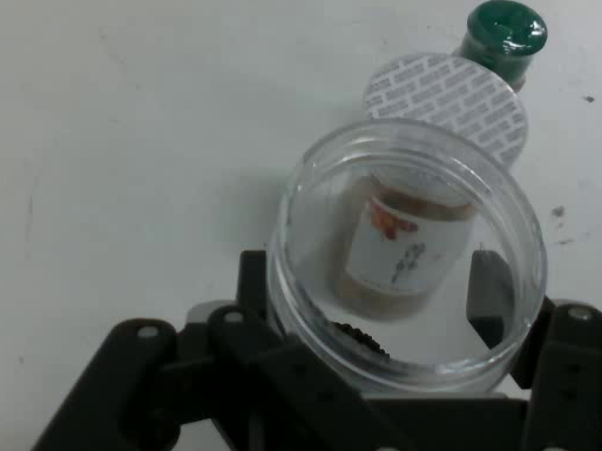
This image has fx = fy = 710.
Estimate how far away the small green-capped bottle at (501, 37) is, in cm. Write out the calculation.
Actual size ≈ 3.3 cm
Edges: (468, 19), (533, 54)
Apparent size = √((533 - 468)² + (54 - 19)²) = 74 px
Depth = focal length × actual size / apparent size = 710 × 3.3 / 74 = 31.7 cm
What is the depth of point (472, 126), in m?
0.266
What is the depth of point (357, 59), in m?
0.452
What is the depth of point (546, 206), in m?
0.394
